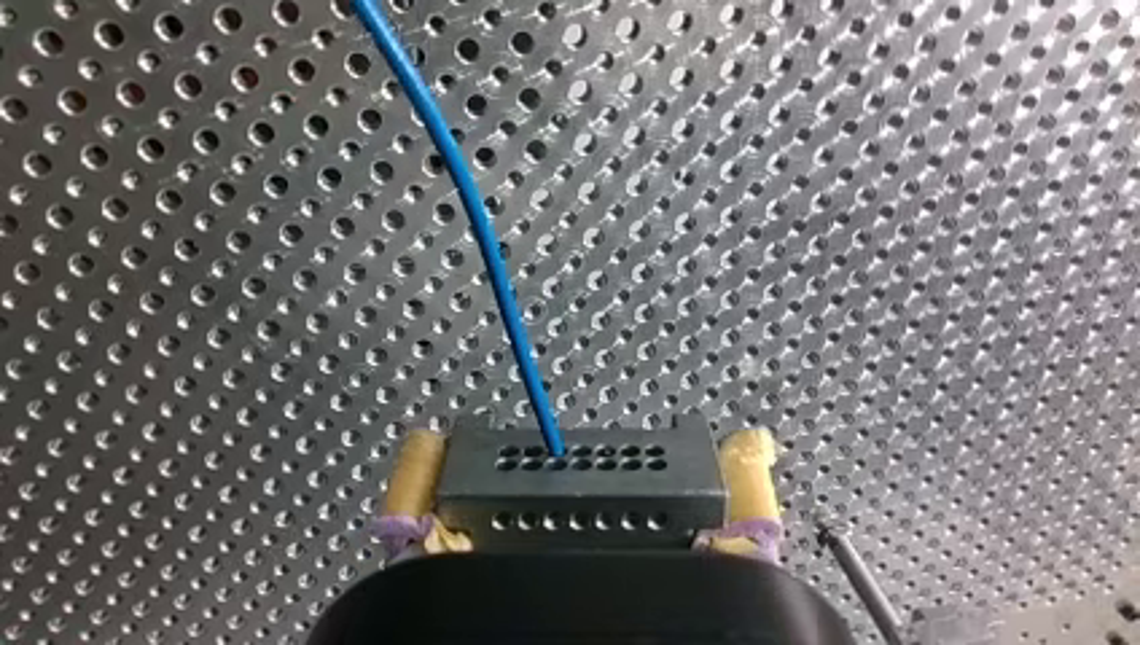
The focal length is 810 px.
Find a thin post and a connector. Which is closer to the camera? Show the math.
Thin post: at (856, 587), depth ≈ 42.1 cm
Connector: at (579, 498), depth ≈ 11.4 cm
Comparison: 11.4 < 42.1
Closer to the camera: connector
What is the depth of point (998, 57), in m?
0.332
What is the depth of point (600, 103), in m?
0.315
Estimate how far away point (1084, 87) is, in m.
0.343
